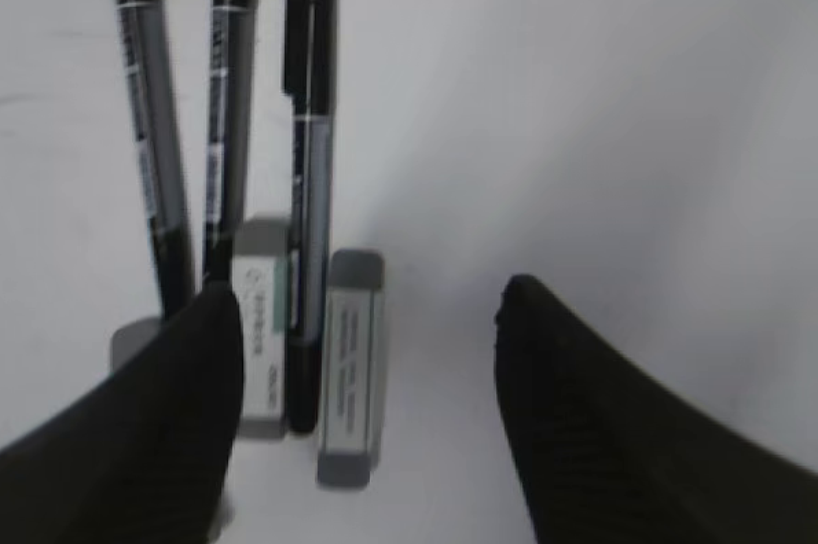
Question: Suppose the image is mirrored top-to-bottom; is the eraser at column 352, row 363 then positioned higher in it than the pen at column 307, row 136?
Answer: yes

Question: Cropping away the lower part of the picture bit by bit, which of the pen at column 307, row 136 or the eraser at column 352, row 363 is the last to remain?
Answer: the pen

